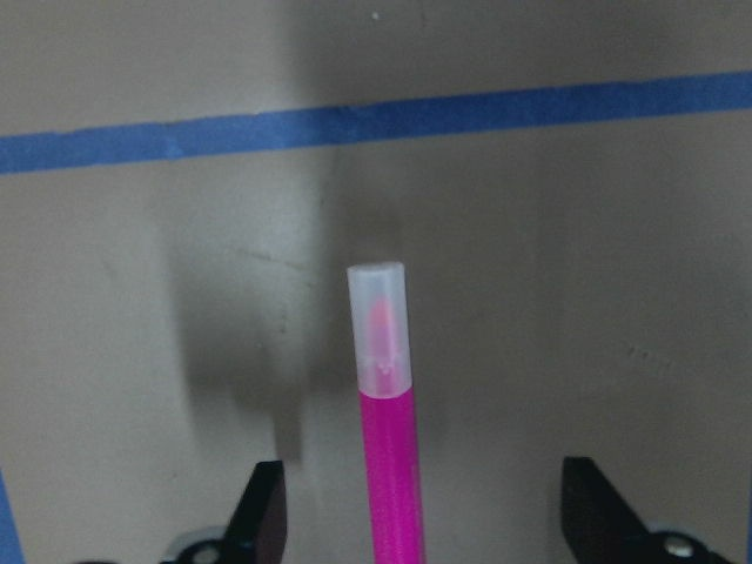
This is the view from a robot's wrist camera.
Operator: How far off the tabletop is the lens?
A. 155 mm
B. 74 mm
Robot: A. 155 mm
